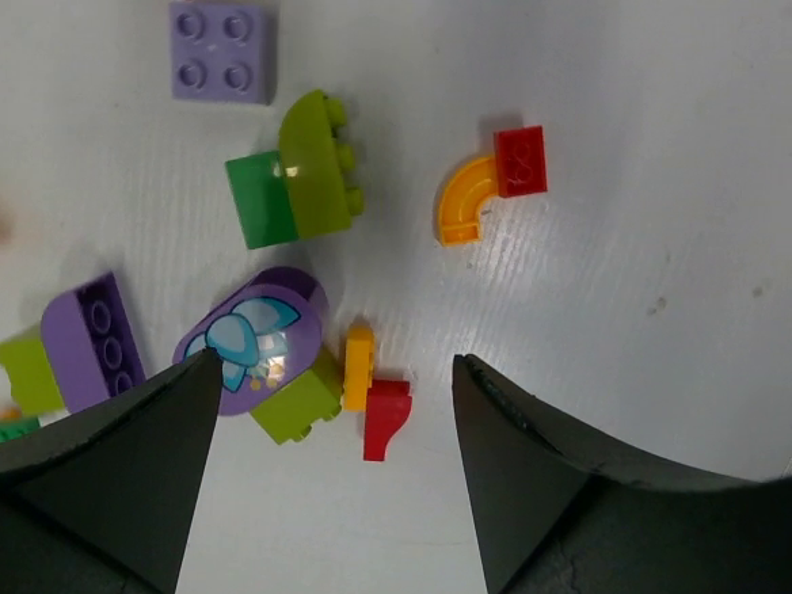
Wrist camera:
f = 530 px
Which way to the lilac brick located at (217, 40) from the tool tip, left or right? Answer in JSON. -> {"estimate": "left"}
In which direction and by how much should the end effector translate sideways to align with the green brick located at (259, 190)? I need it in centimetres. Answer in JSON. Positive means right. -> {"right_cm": -2.8}
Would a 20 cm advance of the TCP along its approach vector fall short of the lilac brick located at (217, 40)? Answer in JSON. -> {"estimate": false}
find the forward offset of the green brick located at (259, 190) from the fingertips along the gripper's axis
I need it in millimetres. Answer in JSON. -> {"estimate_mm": 65}
